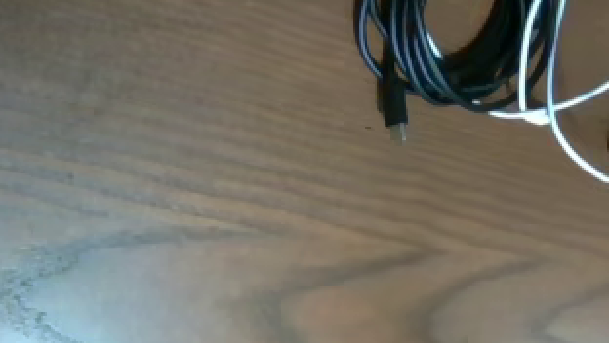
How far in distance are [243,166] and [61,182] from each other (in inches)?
2.93

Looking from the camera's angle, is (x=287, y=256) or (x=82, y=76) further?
(x=287, y=256)

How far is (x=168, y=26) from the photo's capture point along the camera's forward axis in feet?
0.849

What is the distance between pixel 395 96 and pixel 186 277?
0.129m

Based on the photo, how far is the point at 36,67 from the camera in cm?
24.2

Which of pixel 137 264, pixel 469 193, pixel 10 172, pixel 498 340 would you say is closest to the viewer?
pixel 10 172

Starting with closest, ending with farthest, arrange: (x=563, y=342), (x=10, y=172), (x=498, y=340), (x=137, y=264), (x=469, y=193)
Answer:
(x=10, y=172) → (x=137, y=264) → (x=469, y=193) → (x=498, y=340) → (x=563, y=342)

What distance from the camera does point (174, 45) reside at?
26.1cm

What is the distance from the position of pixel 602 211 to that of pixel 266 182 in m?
0.235

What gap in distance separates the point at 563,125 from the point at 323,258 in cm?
16.6

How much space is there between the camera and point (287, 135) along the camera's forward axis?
291 millimetres

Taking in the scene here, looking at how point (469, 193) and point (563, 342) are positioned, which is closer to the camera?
point (469, 193)

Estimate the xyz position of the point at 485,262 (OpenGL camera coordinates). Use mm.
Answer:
(105, -53, -361)

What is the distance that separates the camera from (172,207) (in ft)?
0.903

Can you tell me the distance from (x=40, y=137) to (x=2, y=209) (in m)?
0.031

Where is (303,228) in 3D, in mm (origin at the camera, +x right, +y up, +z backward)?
(0, -28, -305)

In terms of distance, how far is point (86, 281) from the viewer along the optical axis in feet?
0.875

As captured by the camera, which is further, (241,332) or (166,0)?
(241,332)

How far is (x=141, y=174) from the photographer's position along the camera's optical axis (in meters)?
0.267

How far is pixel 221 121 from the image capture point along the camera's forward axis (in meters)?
0.276

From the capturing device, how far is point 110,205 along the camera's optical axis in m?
0.264

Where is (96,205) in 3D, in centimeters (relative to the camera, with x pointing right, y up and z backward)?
(-8.3, -1.4, -26.2)

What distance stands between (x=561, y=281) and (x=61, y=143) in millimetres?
305
